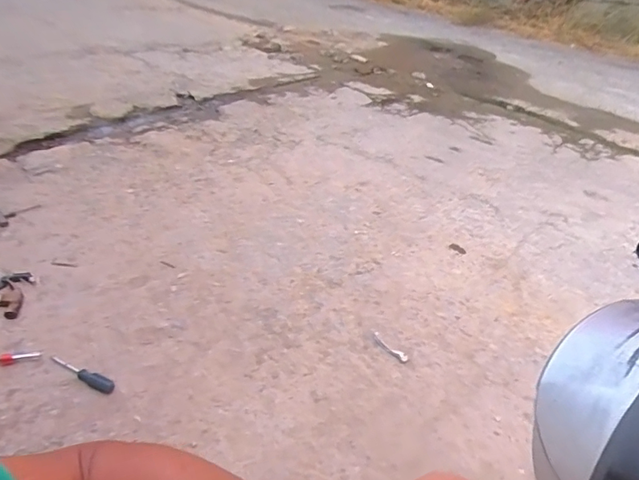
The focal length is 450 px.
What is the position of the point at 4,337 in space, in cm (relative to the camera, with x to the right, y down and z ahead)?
(-82.5, 25.5, 118.7)

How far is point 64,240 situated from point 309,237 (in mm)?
832

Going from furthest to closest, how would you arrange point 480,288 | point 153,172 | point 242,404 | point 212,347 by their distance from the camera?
point 153,172, point 480,288, point 212,347, point 242,404

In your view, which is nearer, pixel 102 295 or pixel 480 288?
pixel 102 295

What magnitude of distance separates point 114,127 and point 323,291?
1.709 m

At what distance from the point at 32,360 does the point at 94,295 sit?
254mm

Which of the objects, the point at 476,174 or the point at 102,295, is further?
the point at 476,174

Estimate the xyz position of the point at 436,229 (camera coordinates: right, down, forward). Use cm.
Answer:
(46.2, -4.2, 178.8)

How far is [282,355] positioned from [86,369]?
19.04 inches

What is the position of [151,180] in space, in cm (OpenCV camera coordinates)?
(-70.7, -25.1, 190.8)

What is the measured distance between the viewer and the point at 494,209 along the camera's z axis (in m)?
1.966

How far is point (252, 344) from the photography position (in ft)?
4.020

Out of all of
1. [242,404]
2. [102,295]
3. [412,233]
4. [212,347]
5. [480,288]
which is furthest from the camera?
[412,233]

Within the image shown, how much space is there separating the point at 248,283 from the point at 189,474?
1137mm

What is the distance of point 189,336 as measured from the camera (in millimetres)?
1213

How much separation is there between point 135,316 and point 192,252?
324mm

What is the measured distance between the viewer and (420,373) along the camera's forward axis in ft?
3.960

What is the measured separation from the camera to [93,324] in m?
1.231

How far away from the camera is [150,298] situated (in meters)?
1.344

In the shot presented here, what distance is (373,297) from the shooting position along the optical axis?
1.423 meters

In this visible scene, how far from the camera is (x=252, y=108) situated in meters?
2.771

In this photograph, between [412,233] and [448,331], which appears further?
[412,233]

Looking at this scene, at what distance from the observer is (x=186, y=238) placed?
158.6 cm
